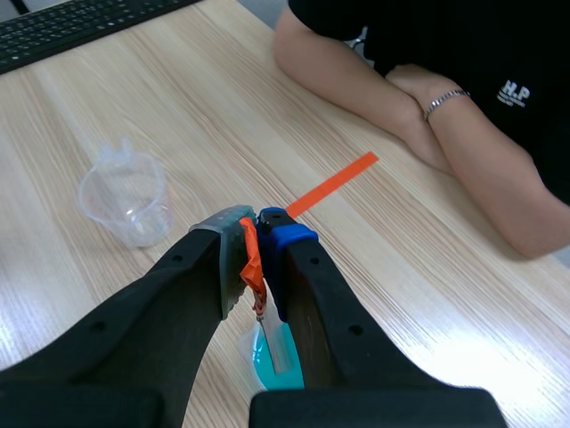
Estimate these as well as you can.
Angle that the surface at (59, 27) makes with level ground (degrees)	1
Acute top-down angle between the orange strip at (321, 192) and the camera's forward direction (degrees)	53
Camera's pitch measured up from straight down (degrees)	28
